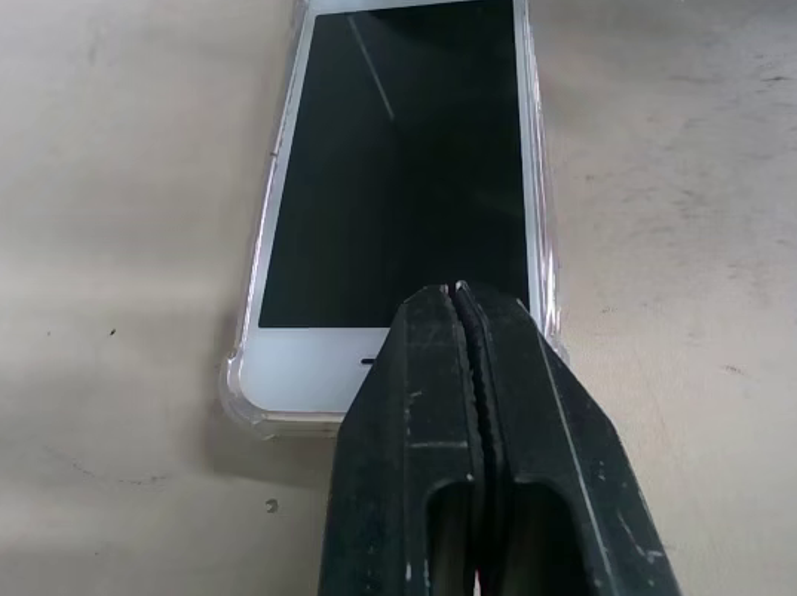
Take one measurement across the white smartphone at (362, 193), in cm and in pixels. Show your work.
Actual span ≈ 5.7 cm
Opposite edges: (264, 202), (538, 179)
Span in pixels = √((538 - 264)² + (202 - 179)²) = 275 px
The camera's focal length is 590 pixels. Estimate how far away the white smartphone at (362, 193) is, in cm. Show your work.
Depth = focal length × actual span / span in pixels = 590 × 5.7 / 275 = 12.2 cm
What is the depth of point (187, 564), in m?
0.10
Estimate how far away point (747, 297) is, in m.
0.11
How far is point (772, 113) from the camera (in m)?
0.13
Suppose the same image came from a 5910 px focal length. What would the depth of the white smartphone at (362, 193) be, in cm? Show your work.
Depth = focal length × actual span / span in pixels = 5910 × 5.7 / 275 = 122.5 cm
